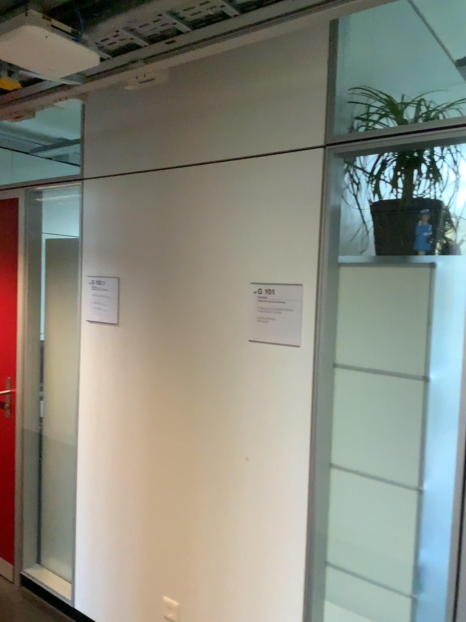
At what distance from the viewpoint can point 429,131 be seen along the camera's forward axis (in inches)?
60.5

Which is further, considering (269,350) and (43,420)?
(43,420)

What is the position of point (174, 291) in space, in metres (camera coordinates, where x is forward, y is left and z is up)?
(2.08, 0.23, 0.05)

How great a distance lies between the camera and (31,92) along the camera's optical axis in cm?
179

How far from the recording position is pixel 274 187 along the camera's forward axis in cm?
179

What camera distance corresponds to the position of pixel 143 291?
219cm

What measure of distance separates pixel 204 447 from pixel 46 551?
1485mm

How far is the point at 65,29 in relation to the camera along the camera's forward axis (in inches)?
51.7

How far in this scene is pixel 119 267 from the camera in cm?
228

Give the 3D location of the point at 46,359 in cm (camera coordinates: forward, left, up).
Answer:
(276, 100, -30)

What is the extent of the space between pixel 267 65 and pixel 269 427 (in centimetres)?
127

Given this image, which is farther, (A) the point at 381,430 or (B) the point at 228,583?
(B) the point at 228,583

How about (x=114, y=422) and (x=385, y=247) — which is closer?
(x=385, y=247)

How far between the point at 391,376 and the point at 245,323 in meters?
0.54

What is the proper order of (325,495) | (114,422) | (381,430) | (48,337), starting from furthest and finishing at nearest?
(48,337), (114,422), (325,495), (381,430)

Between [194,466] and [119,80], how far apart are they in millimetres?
1423

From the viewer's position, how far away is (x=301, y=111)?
1.72 metres

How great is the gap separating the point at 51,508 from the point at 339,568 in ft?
5.60

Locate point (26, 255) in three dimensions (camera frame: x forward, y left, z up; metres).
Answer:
(2.75, 1.10, 0.26)

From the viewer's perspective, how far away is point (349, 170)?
193 centimetres

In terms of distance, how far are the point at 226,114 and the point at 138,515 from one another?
66.5 inches

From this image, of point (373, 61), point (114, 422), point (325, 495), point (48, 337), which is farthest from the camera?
point (48, 337)

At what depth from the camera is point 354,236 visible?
193 centimetres
